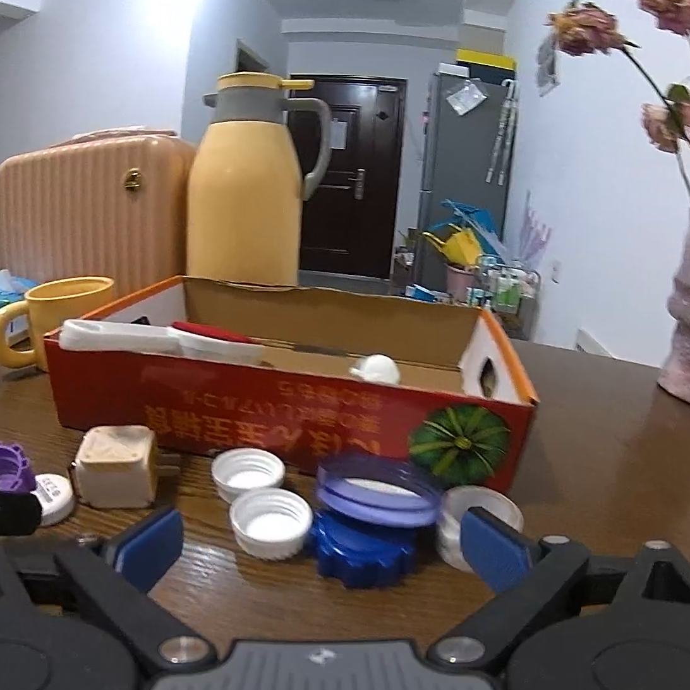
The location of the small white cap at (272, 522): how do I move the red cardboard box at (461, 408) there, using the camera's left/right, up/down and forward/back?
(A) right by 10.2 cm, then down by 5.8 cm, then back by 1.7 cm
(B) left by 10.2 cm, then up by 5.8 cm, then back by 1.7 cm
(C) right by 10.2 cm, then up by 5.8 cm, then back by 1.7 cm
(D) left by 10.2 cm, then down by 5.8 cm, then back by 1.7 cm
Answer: D
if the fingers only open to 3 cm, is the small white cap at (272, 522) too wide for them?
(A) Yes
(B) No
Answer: A
